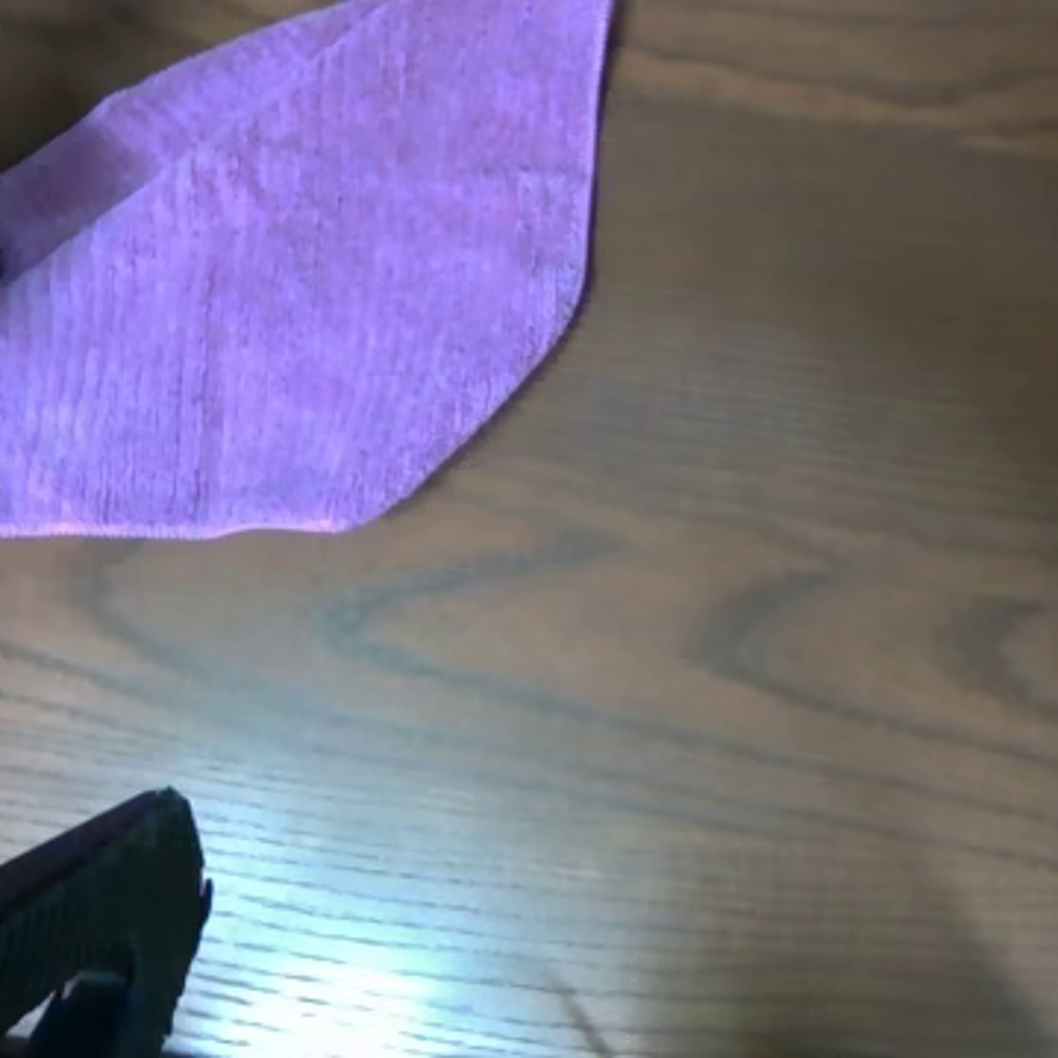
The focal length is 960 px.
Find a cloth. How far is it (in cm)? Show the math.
Pixel: (292, 236)
Edges: (180, 67), (191, 537)
Size in the image = √((191 - 180)² + (537 - 67)²) = 470 px
Physical size ≈ 19.1 cm
Distance = focal length · physical size / size in the image = 960 · 19.1 / 470 = 39.0 cm
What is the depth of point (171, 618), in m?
0.353
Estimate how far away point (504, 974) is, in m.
0.333
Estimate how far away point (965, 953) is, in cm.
33.4
